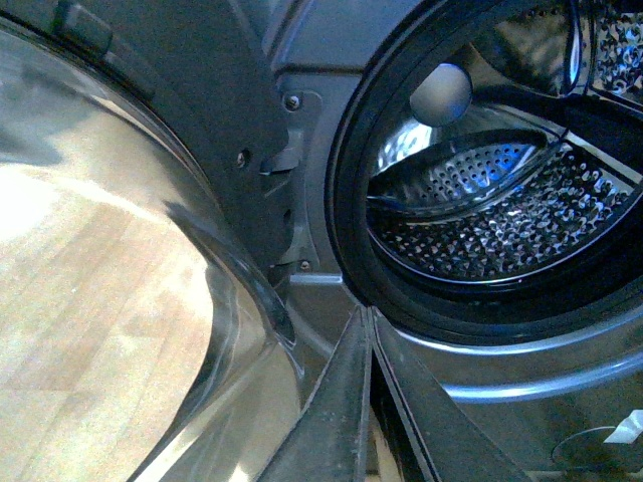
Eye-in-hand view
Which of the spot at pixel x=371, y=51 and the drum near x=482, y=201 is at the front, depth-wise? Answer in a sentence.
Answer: Of the spot at pixel x=371, y=51 and the drum near x=482, y=201, the lower depth value goes to the spot at pixel x=371, y=51.
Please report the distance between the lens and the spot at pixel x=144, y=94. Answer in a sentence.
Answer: The camera's distance to the spot at pixel x=144, y=94 comes out to 6.4 inches.
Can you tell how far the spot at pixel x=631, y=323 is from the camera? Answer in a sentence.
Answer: The distance between the lens and the spot at pixel x=631, y=323 is 16.5 inches.
